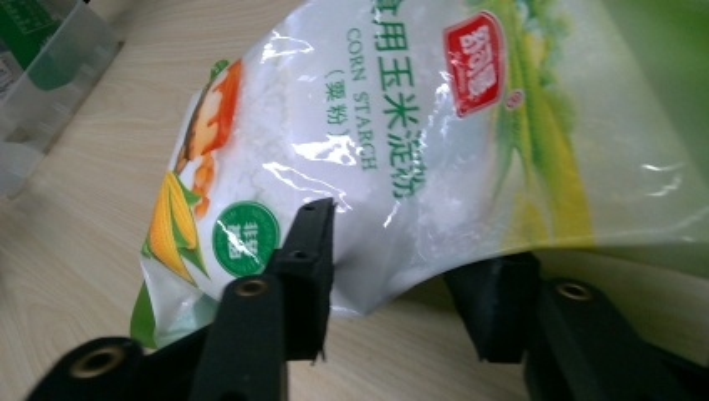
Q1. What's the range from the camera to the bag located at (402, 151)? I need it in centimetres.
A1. Around 9 centimetres

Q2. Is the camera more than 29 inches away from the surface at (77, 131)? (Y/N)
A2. N

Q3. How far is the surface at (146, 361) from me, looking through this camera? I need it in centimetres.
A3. Around 6 centimetres

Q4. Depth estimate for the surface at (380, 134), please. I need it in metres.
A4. Around 0.09 metres

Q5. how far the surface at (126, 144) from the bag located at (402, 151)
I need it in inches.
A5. Around 11 inches

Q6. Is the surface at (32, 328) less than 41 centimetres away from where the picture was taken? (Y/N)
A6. Y

